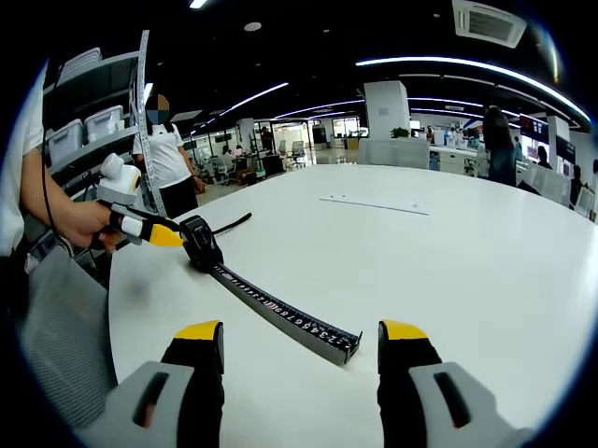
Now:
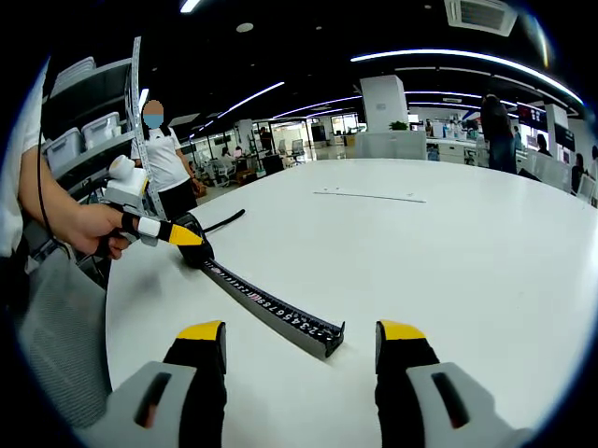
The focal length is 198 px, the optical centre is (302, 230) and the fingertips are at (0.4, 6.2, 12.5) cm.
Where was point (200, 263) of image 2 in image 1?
[209, 268]
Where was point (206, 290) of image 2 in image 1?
[217, 296]
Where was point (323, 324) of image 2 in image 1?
[341, 333]
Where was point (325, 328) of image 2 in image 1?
[343, 336]
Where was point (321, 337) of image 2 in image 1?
[340, 345]
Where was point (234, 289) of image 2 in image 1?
[249, 297]
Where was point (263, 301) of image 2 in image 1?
[279, 309]
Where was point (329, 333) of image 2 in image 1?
[347, 341]
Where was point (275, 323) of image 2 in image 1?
[294, 332]
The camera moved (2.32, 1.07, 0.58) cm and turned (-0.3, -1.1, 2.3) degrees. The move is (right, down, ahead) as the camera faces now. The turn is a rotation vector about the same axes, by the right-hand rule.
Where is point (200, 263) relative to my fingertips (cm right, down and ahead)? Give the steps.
Match in image 1: (209, 268)
Lens distortion: too large to triangulate
Estimated depth ≈ 28.1 cm
Right of the camera ≈ -16.2 cm
Down from the camera ≈ 5.3 cm
Offset = (right, down, depth) - fingertips = (-16.2, 5.3, 28.1) - (0.4, 6.2, 12.5) = (-16.6, -0.9, 15.6) cm
If I closed now, would that point be between the fingertips? no
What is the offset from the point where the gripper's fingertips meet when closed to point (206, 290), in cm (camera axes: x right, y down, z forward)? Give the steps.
Match in image 1: (217, 296)
Lens distortion: too large to triangulate
Estimated depth ≈ 23.4 cm
Right of the camera ≈ -12.8 cm
Down from the camera ≈ 8.1 cm
Offset = (right, down, depth) - fingertips = (-12.8, 8.1, 23.4) - (0.4, 6.2, 12.5) = (-13.2, 1.9, 10.9) cm
If I closed now, would that point be between the fingertips? no
